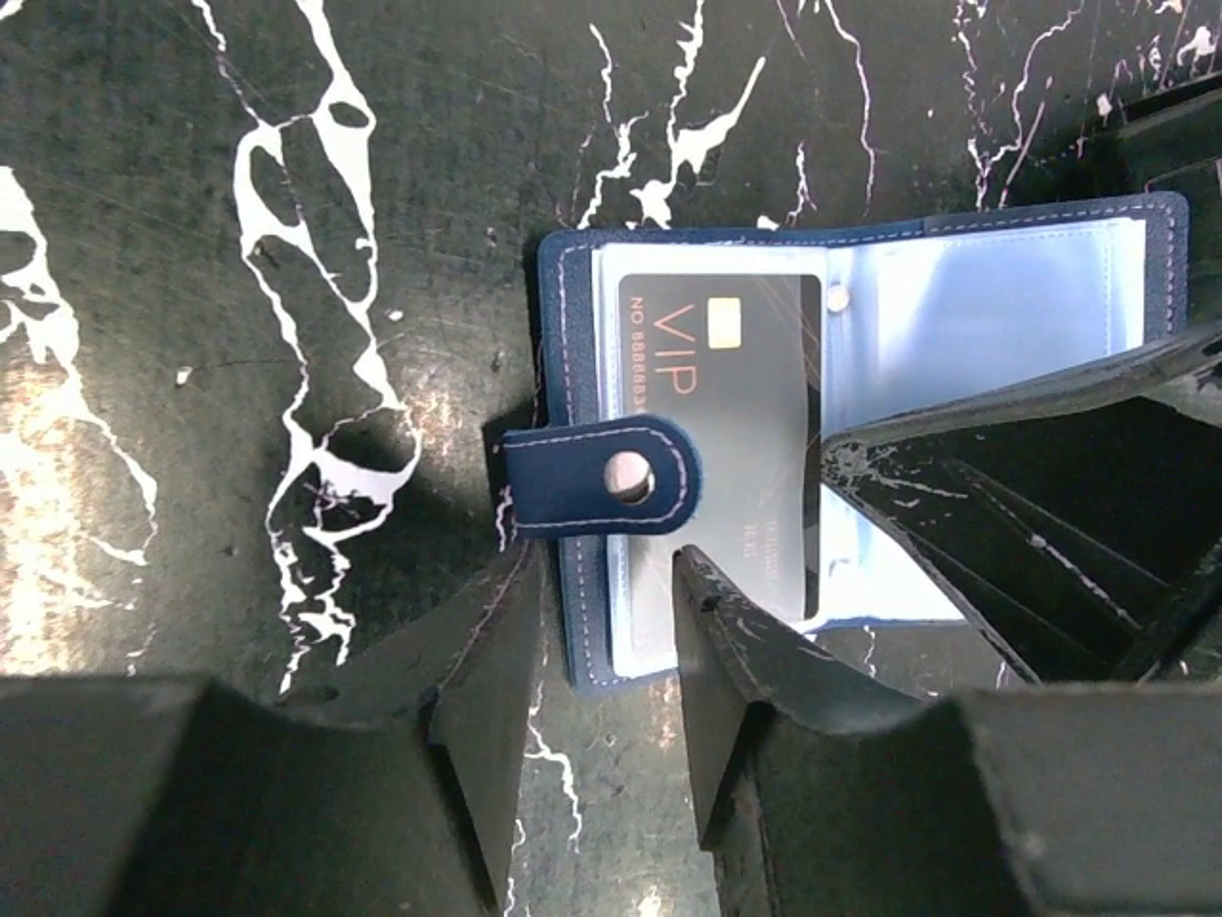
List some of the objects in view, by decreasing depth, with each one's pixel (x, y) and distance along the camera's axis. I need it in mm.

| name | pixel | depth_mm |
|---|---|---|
| grey VIP card | [732, 360] | 168 |
| blue leather card holder | [556, 480] | 143 |

